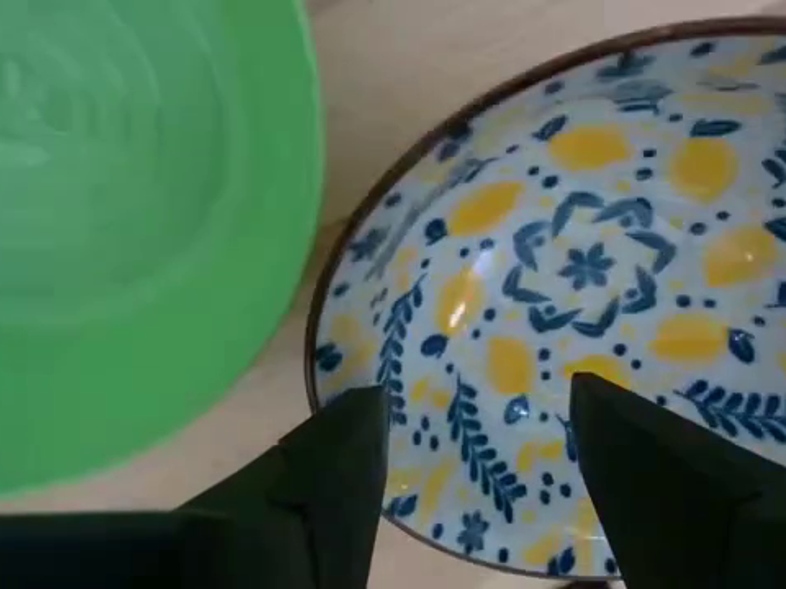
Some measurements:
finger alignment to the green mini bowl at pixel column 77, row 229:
left: 4 in, then up: 1 in
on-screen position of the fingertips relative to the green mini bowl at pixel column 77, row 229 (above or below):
below
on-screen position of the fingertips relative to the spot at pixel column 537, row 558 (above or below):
above
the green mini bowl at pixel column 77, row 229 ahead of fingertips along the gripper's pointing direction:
1 in
